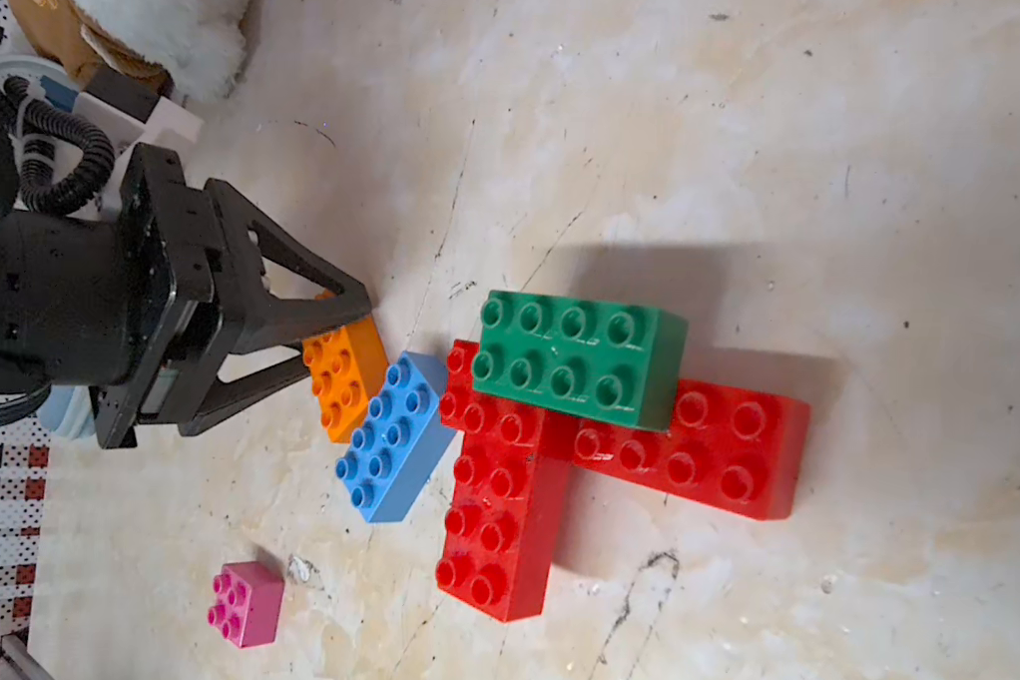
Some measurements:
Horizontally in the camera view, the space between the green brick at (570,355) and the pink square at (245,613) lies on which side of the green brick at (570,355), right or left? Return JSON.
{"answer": "left"}
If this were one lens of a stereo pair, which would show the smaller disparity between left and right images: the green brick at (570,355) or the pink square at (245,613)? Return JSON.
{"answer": "the pink square"}
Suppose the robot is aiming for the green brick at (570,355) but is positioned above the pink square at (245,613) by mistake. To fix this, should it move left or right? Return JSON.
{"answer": "right"}
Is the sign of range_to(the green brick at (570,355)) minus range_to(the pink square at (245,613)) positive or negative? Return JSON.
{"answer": "negative"}
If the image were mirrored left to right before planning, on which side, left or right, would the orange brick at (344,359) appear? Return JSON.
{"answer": "right"}
